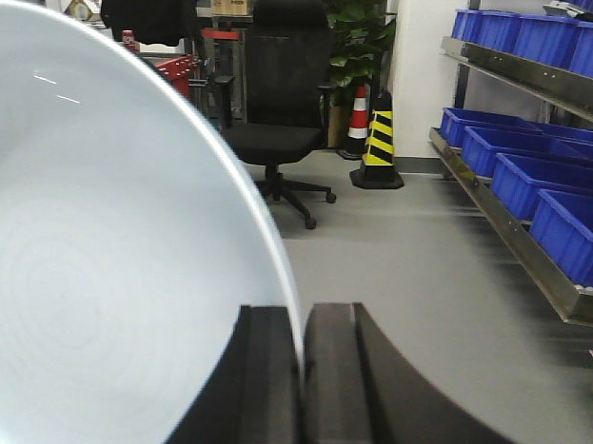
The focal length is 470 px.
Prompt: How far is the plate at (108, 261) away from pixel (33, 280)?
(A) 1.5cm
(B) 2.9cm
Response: (B) 2.9cm

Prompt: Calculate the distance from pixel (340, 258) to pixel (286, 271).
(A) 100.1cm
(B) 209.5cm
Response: (B) 209.5cm

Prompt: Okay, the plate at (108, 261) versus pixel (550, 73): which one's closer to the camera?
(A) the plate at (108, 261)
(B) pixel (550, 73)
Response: (A) the plate at (108, 261)

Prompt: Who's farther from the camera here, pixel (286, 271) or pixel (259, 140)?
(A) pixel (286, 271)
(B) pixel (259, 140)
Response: (B) pixel (259, 140)

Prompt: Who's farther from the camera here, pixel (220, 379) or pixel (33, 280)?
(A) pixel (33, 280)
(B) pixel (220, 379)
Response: (A) pixel (33, 280)

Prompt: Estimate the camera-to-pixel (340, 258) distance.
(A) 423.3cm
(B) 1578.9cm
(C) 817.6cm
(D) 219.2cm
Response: (D) 219.2cm

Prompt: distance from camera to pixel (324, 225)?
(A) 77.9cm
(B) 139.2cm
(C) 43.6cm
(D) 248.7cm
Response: (D) 248.7cm

